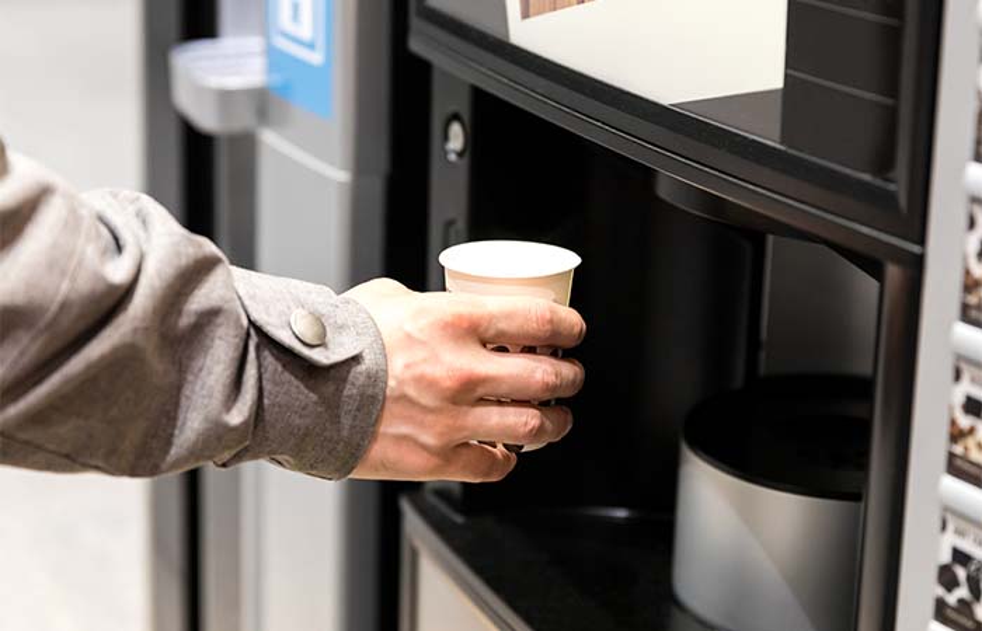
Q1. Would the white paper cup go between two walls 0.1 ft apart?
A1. no

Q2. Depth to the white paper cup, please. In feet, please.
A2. The range from the camera to the white paper cup is 4 ft.

